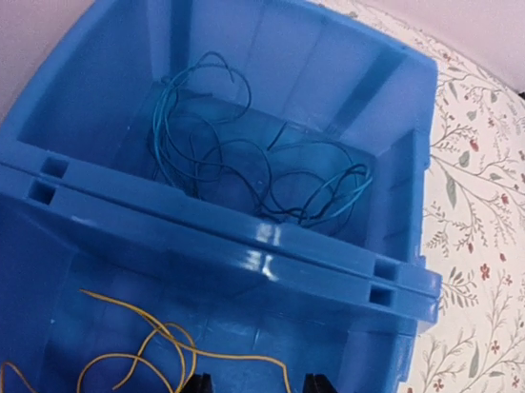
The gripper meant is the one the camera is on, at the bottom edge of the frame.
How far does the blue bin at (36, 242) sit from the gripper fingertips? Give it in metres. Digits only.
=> 0.132
